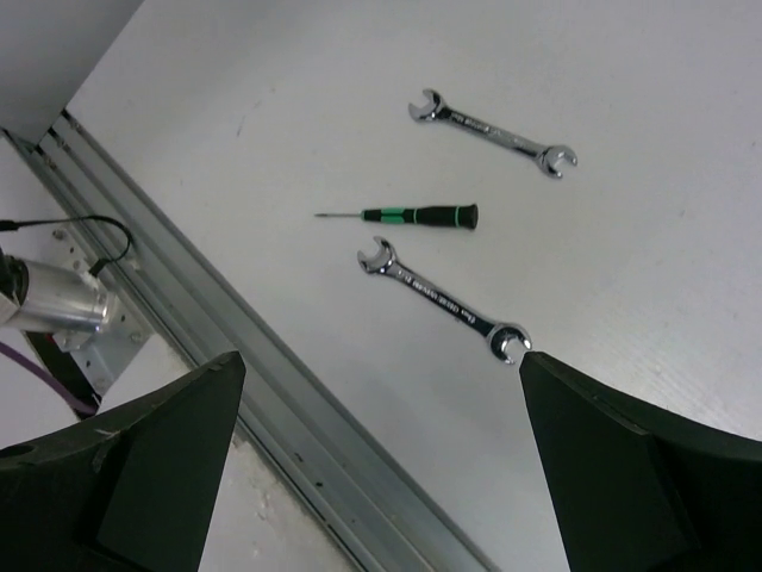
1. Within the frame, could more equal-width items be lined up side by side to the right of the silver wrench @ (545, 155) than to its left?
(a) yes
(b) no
b
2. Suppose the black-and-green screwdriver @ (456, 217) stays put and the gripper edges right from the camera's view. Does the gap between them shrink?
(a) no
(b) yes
b
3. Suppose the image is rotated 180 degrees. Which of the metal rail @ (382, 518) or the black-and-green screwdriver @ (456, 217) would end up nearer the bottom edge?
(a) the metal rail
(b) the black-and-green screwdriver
b
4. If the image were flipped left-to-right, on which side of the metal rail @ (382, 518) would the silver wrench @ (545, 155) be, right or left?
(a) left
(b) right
a
